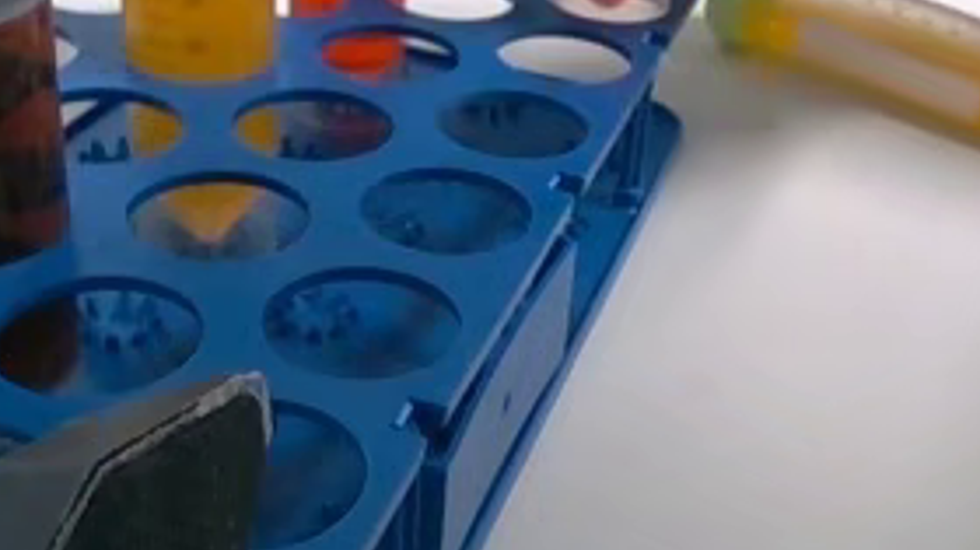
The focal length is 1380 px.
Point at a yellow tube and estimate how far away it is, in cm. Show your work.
Position in the image: (901, 50)
Endpoints: (889, 102), (929, 1)
Apparent span = √((929 - 889)² + (102 - 1)²) = 109 px
Real span ≈ 3.2 cm
Distance = focal length · real span / apparent span = 1380 · 3.2 / 109 = 40.5 cm
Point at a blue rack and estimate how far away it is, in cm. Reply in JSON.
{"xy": [428, 201], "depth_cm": 24.3}
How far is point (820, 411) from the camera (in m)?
0.277
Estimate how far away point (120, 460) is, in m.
0.078
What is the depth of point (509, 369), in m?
0.222
